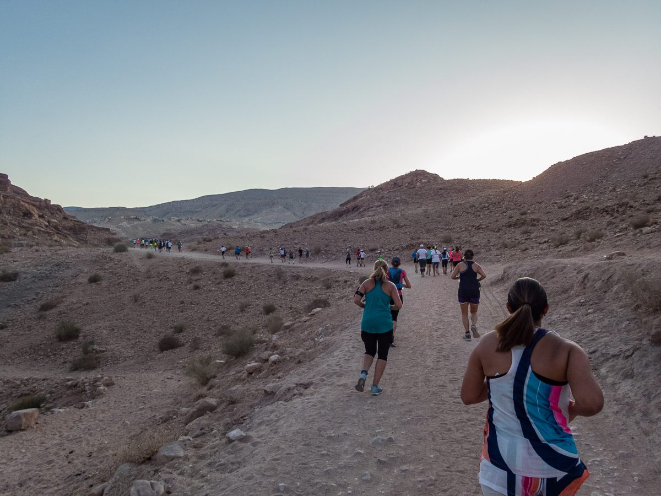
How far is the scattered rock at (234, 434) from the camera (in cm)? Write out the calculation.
Endpoints: (228, 439), (243, 432)
Physical span ≈ 21.7 cm
Apparent span = √((243 - 228)² + (439 - 432)²) = 17 px
Focal length ≈ 390 px
Depth = focal length · physical span / apparent span = 390 · 21.7 / 17 = 497.8 cm
